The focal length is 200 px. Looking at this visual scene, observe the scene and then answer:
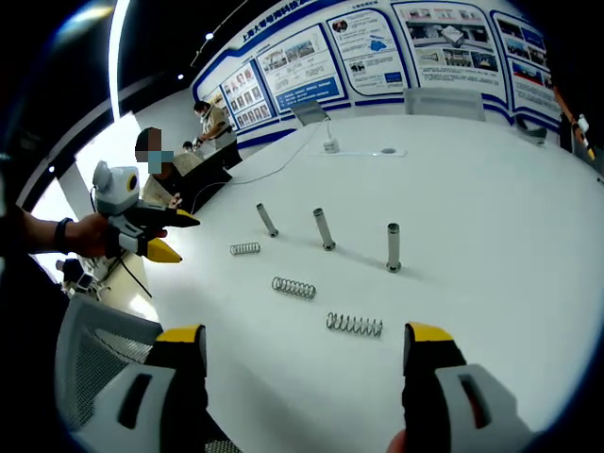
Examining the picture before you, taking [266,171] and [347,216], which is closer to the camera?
[347,216]

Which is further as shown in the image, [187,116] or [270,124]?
[187,116]

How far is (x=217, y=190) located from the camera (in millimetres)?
639

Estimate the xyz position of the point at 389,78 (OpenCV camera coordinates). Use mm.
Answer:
(842, -1566, 1420)

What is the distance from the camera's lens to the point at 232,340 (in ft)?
0.62

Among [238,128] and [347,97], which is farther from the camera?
[238,128]

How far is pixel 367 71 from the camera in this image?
1484 millimetres

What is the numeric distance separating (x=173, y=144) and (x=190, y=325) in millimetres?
4652

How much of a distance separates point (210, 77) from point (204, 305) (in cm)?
433.4

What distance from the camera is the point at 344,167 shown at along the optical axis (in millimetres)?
440

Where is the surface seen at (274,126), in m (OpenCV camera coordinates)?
(-0.506, -1.698, 2.809)

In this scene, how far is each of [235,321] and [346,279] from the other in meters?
0.14

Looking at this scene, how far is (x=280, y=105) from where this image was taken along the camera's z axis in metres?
2.44

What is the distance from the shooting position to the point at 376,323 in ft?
0.53

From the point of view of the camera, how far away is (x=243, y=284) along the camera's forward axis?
25.4cm

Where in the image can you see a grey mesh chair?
[104,367]

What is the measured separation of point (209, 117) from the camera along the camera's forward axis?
1.91 m

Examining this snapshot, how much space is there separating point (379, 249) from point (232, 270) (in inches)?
8.30
